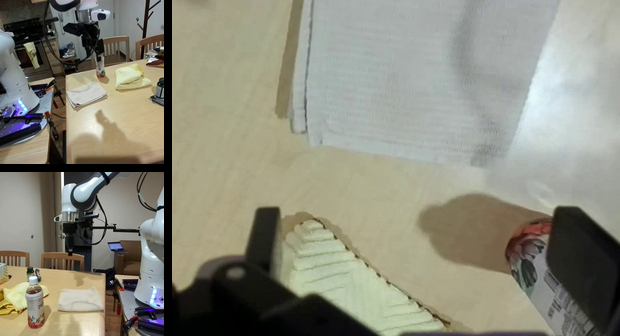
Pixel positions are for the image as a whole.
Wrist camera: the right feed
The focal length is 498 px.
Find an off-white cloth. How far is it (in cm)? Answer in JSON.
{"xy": [424, 47], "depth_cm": 37.7}
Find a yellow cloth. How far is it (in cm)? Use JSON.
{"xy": [355, 282], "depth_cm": 43.3}
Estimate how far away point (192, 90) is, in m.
0.385
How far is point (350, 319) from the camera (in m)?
0.093
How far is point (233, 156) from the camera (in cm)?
40.5
